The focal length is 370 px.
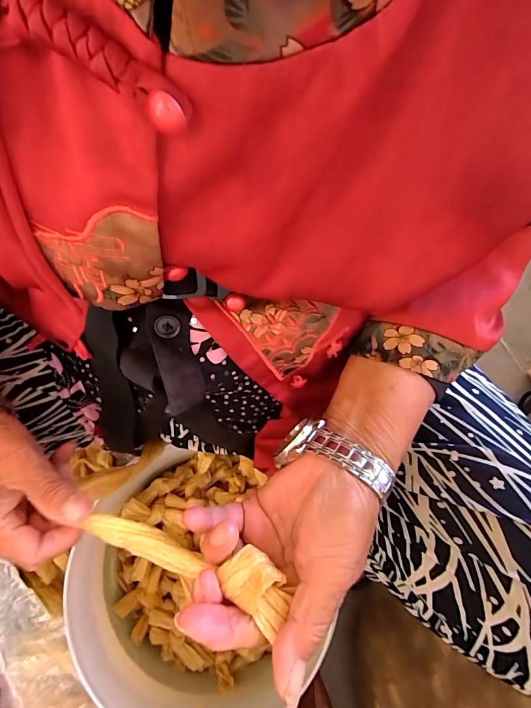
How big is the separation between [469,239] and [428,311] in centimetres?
6.1

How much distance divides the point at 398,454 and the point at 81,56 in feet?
0.742

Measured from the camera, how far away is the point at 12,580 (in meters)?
0.416

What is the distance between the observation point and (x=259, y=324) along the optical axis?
8.94 inches

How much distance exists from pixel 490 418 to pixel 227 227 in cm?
23.1

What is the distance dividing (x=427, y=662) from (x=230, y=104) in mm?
478

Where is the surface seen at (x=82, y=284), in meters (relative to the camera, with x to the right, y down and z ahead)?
(-0.086, -0.033, 0.174)

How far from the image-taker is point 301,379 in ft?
0.884

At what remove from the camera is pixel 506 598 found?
21.2 cm

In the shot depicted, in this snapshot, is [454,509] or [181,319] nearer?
[181,319]

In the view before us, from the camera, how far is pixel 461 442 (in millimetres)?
254

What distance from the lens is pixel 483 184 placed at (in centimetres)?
16.5

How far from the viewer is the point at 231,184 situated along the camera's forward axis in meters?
0.131

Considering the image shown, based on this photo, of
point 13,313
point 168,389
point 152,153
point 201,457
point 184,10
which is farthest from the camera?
point 201,457

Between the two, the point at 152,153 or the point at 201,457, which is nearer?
the point at 152,153

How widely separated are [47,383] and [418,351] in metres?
0.305

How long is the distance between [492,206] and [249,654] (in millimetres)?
474

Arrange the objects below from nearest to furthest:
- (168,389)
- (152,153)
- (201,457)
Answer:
(152,153) < (168,389) < (201,457)

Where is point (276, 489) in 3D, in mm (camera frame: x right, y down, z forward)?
(7, 86, 235)

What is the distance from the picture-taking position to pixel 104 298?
0.593 ft

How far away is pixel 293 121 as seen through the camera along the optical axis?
0.116m

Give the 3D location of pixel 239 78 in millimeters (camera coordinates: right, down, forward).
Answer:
(-7, -75, 101)

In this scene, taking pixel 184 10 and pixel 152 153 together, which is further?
pixel 152 153
